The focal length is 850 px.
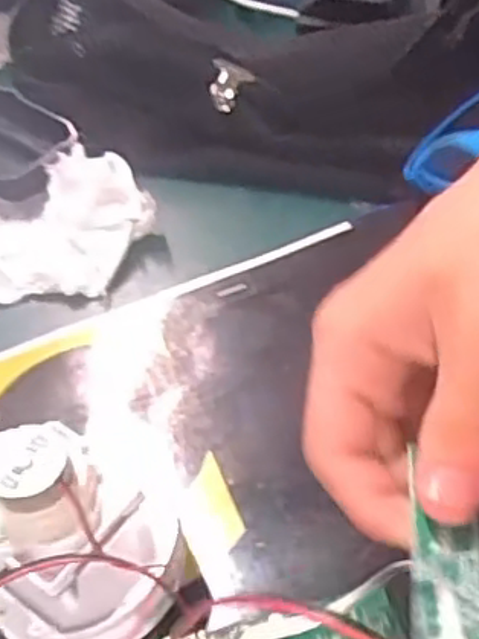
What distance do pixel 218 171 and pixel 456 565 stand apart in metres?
0.279

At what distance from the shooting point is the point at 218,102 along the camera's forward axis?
0.425m

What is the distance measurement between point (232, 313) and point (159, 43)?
0.141 meters

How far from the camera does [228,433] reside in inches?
13.76

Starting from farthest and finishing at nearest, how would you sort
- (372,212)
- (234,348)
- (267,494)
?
(372,212)
(234,348)
(267,494)

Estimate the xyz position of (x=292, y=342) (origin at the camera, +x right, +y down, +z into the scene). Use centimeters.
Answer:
(2.3, 1.0, 37.0)

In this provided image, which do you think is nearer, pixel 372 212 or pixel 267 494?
pixel 267 494

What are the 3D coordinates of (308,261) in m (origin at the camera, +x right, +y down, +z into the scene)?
(0.033, -0.027, 0.400)

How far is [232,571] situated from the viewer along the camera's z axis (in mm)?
313

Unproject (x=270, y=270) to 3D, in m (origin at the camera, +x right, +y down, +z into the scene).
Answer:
(0.015, -0.023, 0.399)

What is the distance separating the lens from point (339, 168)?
16.72 inches

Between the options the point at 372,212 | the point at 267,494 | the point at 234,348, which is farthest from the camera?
the point at 372,212

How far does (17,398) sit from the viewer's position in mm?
363

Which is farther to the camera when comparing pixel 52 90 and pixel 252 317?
pixel 52 90

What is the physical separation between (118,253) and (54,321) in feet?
0.144

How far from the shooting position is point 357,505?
0.752 ft

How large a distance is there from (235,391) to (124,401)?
47mm

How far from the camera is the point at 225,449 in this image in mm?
346

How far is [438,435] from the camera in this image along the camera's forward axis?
0.220 meters

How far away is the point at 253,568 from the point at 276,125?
21.8 cm

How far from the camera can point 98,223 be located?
1.346 ft
